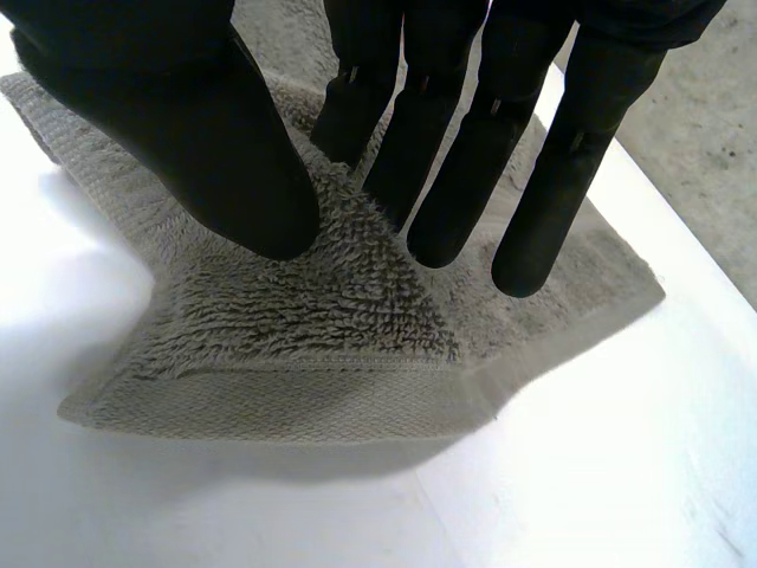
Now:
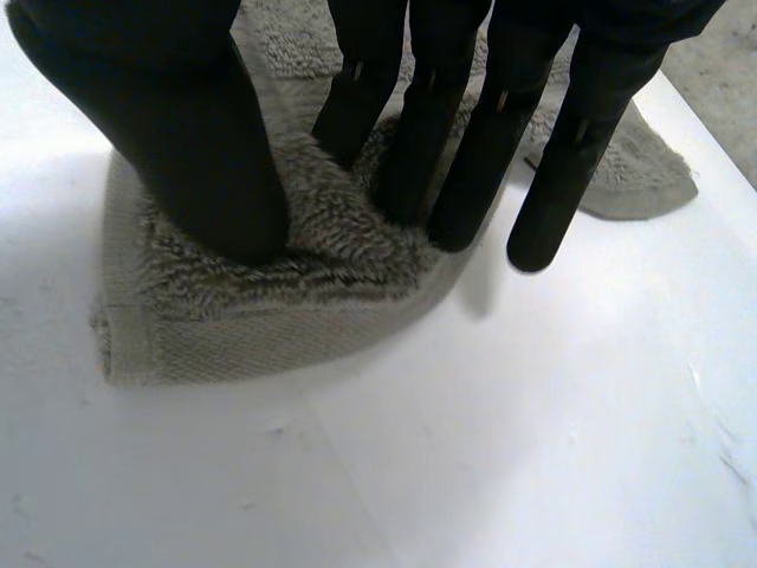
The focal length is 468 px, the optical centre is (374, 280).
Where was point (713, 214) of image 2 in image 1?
[700, 311]
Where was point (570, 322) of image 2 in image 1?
[591, 409]
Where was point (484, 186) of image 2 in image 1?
moved
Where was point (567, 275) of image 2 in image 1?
[585, 369]
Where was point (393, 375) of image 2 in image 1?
[469, 451]
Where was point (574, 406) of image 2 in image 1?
[598, 480]
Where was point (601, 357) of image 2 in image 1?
[616, 440]
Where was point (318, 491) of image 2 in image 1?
[428, 538]
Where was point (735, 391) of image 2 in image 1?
[725, 471]
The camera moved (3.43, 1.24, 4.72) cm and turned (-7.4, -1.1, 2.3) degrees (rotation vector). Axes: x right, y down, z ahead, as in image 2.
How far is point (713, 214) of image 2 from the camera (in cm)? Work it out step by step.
In image 1: (700, 311)
Lens distortion: small
With the camera's turn undone = (700, 311) rotated by (7.4, 1.1, -2.3) degrees = (714, 237)
Parallax in y = 237 - 214 = 23 px
Pixels from centre = 237 - 280 = -43 px
Depth = (focal length * move down - pixels from centre * move ahead) / parallax = (468 * 1.24 - (-43) * 4.72) / 23 = (580.32 - (-202.96)) / 23 = 783.28 / 23 = 34.1 cm
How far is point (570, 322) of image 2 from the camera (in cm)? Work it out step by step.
In image 1: (591, 409)
Lens distortion: small
With the camera's turn undone = (591, 409) rotated by (7.4, 1.1, -2.3) degrees = (600, 338)
Parallax in x = 600 - 570 = 30 px
Pixels from centre = 600 - 374 = 226 px
Depth = (focal length * move right - pixels from centre * move ahead) / parallax = (468 * 3.43 - 226 * 4.72) / 30 = (1605.24 - 1066.72) / 30 = 538.52 / 30 = 18.0 cm
